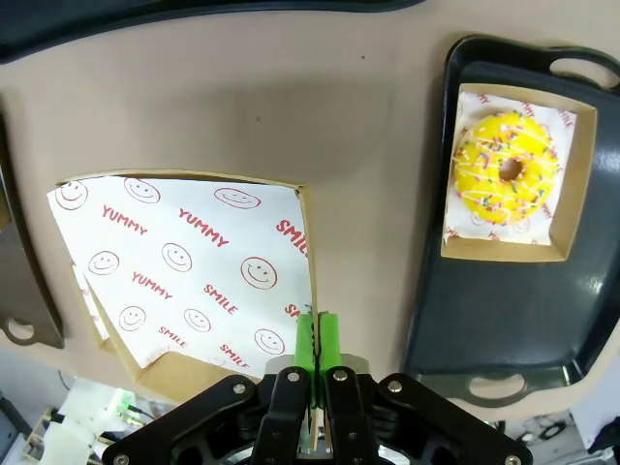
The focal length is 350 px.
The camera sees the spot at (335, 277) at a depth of 35.1 cm.
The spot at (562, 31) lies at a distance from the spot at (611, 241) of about 23.5 cm.
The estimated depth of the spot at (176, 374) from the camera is 18.7 cm.
